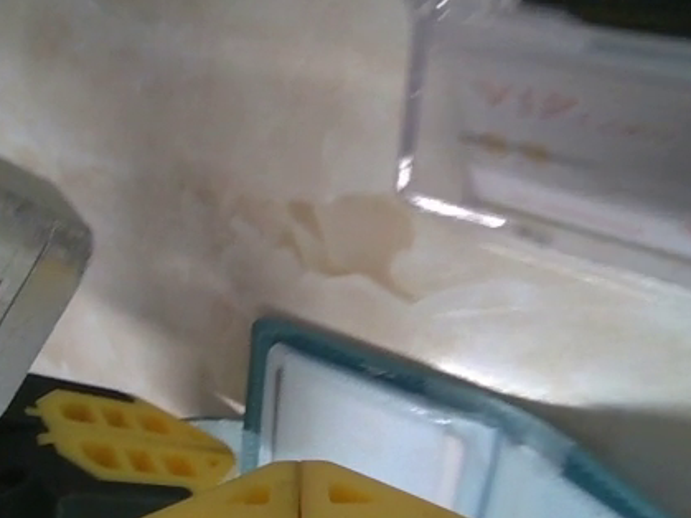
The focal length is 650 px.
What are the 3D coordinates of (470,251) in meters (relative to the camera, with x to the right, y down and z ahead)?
(0.031, -0.002, 0.166)

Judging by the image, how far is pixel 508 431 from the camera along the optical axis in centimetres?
16.8

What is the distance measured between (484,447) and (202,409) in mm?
107

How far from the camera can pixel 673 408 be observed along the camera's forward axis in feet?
0.50

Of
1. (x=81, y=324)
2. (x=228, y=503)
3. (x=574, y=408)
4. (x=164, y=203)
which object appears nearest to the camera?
(x=228, y=503)

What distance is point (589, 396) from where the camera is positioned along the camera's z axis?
16.1 centimetres

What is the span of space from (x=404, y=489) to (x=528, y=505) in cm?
3.7

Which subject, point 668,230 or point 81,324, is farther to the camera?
point 81,324

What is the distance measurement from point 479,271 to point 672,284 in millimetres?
43

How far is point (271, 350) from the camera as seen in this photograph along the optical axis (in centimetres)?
20.2

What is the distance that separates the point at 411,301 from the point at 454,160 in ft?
0.13

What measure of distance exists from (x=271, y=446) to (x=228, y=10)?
5.30 inches

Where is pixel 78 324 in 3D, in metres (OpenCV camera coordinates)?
(-0.108, 0.026, 0.256)

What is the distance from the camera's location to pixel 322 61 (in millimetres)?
174

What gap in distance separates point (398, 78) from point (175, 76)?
3.02 inches

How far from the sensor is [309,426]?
0.640ft

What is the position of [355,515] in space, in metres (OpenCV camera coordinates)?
(0.001, 0.029, 0.074)

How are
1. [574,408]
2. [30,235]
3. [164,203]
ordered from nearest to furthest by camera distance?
[30,235], [574,408], [164,203]

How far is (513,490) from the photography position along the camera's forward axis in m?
0.16

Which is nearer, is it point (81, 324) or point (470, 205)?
point (470, 205)

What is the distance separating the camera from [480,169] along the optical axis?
0.525 feet

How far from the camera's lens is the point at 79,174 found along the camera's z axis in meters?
0.23
